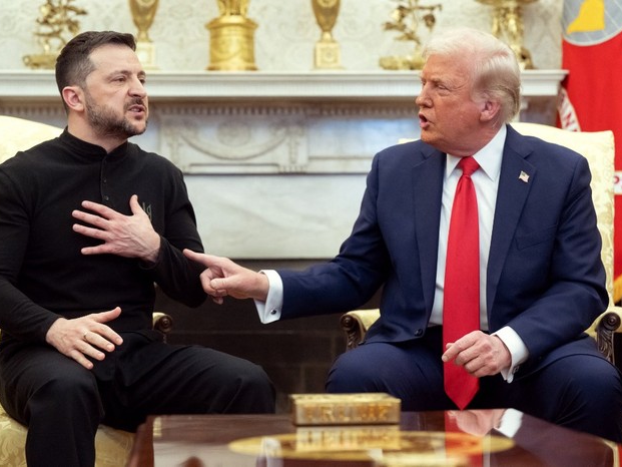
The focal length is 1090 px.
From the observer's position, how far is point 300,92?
464 cm

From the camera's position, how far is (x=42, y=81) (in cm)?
457

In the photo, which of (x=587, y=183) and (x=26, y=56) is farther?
(x=26, y=56)

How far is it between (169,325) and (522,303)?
3.18ft

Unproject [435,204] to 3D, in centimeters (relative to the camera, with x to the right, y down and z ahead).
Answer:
(33, -8, 290)

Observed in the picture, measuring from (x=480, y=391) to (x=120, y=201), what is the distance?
3.47 feet

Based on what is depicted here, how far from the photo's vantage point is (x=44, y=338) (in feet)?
8.54

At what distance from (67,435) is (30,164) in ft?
2.55

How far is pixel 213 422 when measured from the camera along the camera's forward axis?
2172 millimetres

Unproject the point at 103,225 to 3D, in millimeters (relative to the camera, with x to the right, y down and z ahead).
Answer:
(-526, -19, 2759)

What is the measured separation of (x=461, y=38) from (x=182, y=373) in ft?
3.76

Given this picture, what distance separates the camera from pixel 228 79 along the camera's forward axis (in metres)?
4.59

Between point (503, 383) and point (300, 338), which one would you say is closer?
point (503, 383)

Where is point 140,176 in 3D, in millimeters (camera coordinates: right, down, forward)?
(-462, -154, 2955)

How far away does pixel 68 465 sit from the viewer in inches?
94.9

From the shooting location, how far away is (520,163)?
2.90m

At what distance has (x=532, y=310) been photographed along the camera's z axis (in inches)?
107

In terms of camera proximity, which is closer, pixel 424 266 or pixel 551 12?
pixel 424 266

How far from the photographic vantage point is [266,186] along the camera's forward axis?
482 cm

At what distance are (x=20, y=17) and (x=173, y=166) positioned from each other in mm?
2104

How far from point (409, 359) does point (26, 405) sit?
37.2 inches
